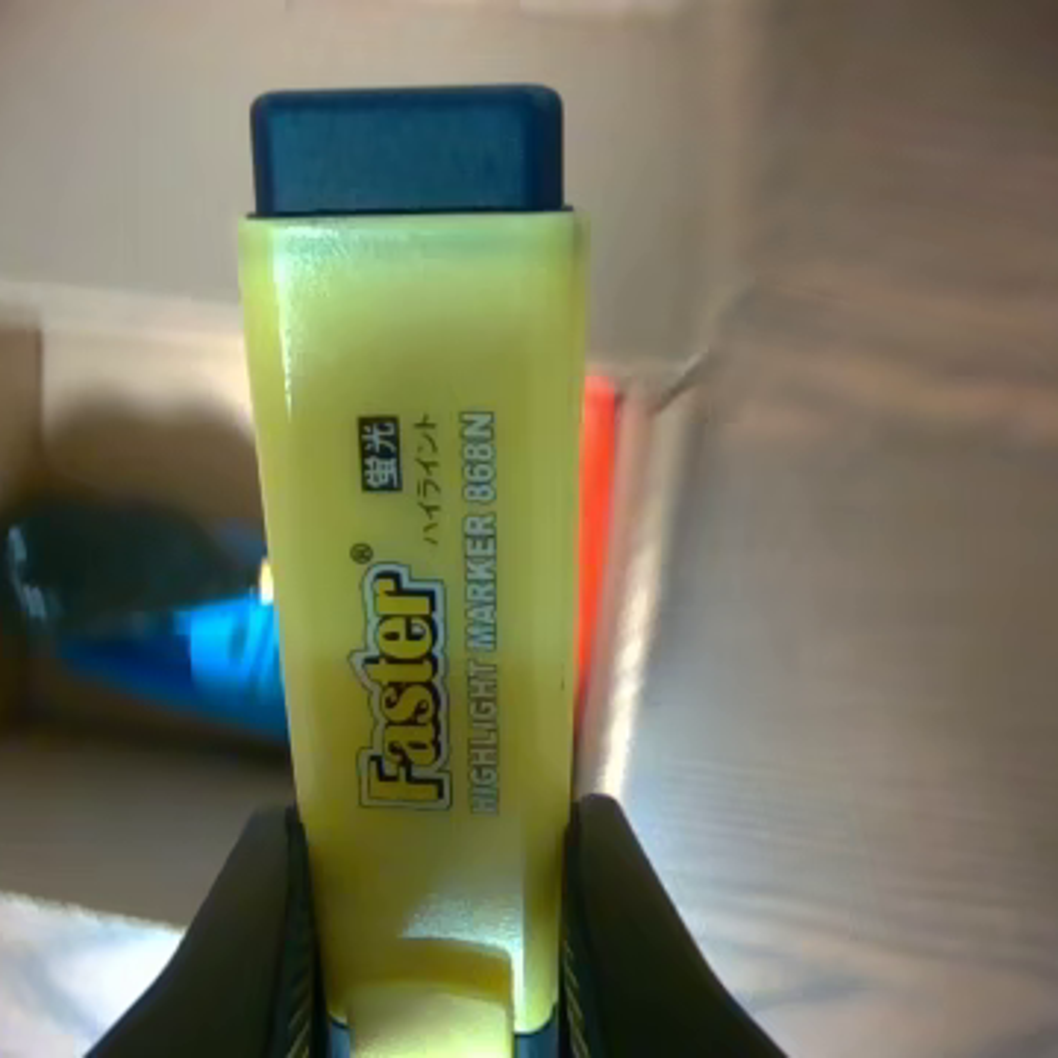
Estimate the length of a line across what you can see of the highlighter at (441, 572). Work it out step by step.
Real size: about 2.3 cm
Edges: (275, 577), (574, 569)
Size in the image = sqrt((574 - 275)^2 + (577 - 569)^2) = 299 px
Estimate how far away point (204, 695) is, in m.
0.28
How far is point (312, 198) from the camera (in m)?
0.06
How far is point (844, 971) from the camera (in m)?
0.32
